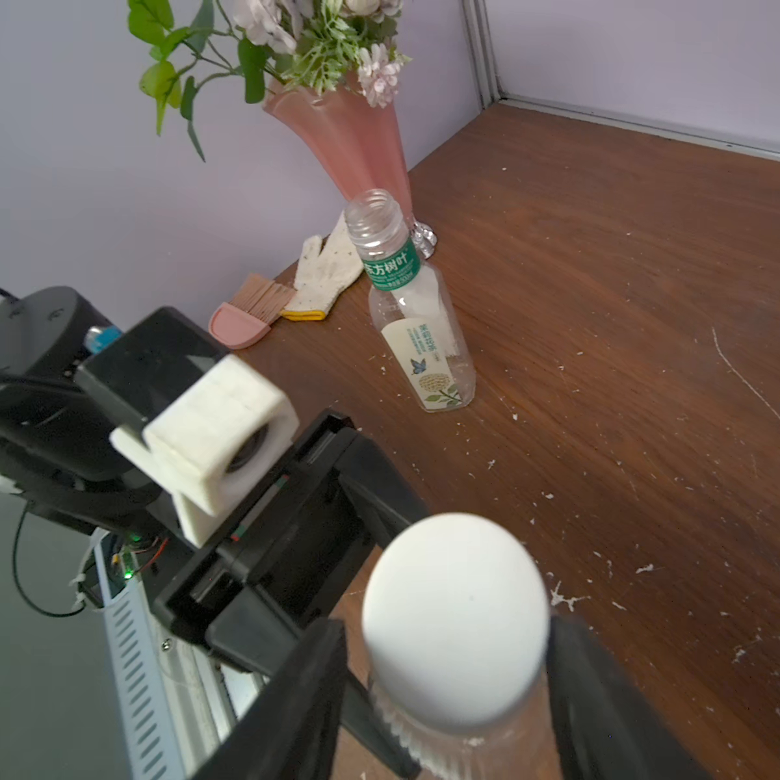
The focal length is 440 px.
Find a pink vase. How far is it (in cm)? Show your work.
Position in the image: (351, 134)
Edge pixels: (336, 184), (398, 128)
Size in the image = √((398 - 336)² + (184 - 128)²) = 84 px
Actual size ≈ 8.5 cm
Depth = focal length × actual size / size in the image = 440 × 8.5 / 84 = 44.5 cm
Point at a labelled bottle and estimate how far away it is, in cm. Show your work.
Position in the image: (412, 307)
Edge pixels: (368, 191), (446, 409)
Size in the image = √((446 - 368)² + (409 - 191)²) = 232 px
Actual size ≈ 19.8 cm
Depth = focal length × actual size / size in the image = 440 × 19.8 / 232 = 37.6 cm
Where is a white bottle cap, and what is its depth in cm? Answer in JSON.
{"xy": [455, 605], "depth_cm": 8.3}
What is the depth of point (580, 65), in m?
0.62
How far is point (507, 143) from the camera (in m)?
0.70
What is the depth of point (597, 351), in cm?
43.2
